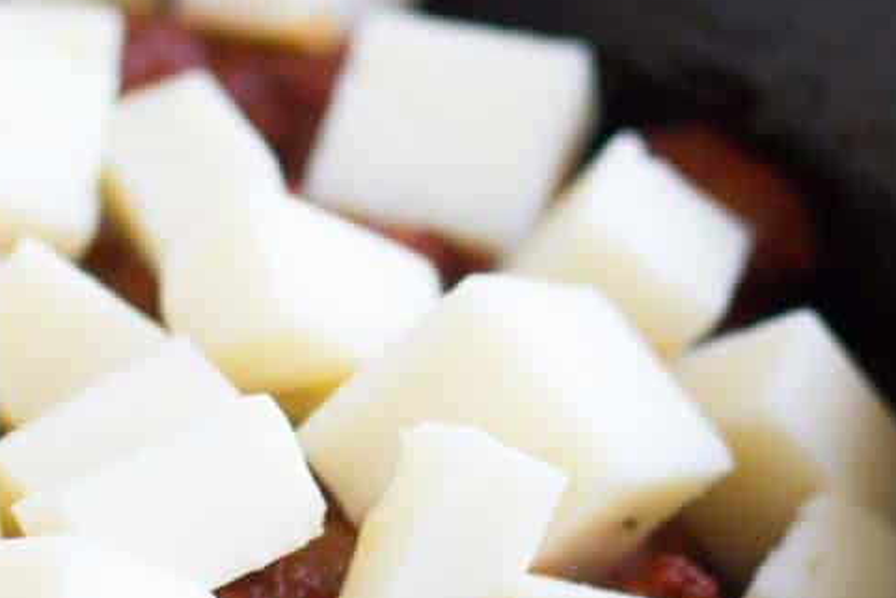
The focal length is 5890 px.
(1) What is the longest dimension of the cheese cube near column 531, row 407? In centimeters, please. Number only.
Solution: 2.8
